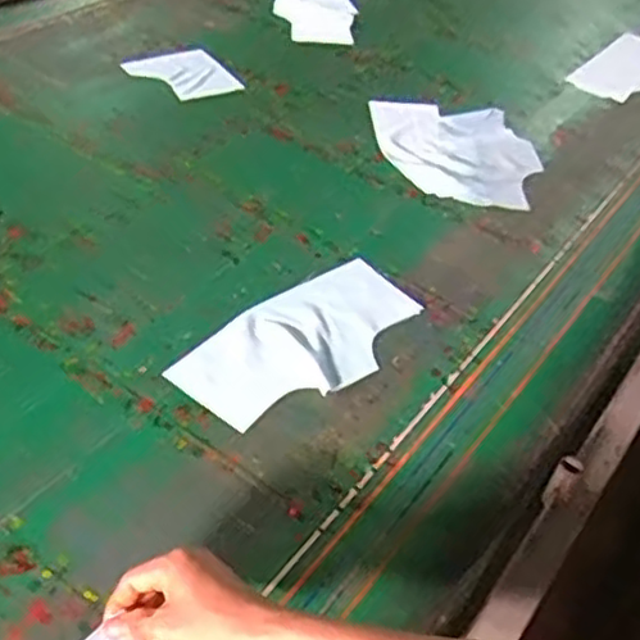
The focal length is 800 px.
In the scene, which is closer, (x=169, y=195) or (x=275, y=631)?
(x=275, y=631)

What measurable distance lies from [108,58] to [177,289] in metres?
0.588

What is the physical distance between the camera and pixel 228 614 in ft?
1.688

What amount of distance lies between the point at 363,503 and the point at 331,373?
0.155 metres

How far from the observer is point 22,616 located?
23.94 inches

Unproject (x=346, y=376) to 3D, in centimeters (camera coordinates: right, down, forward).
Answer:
(2.8, 5.9, 83.2)

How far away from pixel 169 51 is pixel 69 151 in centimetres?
34.1

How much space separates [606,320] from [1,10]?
1.145 m

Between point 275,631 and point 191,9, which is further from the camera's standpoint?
point 191,9

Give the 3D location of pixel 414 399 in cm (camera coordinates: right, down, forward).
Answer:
(9.8, 8.2, 82.3)

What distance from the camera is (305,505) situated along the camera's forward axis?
0.713 m

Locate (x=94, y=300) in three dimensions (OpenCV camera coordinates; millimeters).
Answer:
(-253, -21, 888)

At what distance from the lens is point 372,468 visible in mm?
752

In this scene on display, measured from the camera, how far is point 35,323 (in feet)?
2.778

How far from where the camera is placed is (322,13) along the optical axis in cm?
150.7

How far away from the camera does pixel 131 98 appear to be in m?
1.219

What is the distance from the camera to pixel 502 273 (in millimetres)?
985

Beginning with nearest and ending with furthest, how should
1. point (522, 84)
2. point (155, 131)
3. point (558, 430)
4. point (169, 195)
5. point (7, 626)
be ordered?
point (7, 626), point (558, 430), point (169, 195), point (155, 131), point (522, 84)

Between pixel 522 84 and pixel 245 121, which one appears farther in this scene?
pixel 522 84

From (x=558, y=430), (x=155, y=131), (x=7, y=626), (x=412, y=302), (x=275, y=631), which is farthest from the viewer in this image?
(x=155, y=131)

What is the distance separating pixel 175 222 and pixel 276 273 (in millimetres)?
158

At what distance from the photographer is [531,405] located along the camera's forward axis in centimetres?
82.9

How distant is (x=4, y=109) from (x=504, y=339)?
79.0cm
